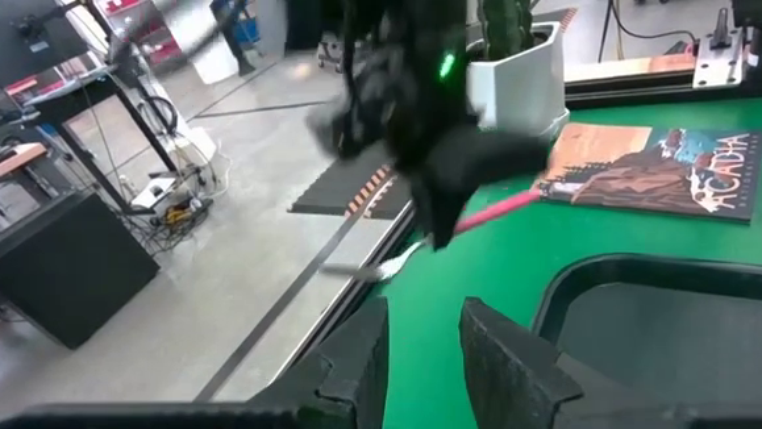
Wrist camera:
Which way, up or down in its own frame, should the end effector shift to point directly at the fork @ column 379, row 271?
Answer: Down
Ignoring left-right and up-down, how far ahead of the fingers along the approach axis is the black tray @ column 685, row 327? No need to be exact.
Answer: 19 cm
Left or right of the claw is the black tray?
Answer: Right
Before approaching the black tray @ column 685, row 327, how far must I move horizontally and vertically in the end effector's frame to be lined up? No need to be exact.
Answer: Right: 23 cm, down: 12 cm
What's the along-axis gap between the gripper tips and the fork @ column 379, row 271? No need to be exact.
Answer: 36 cm
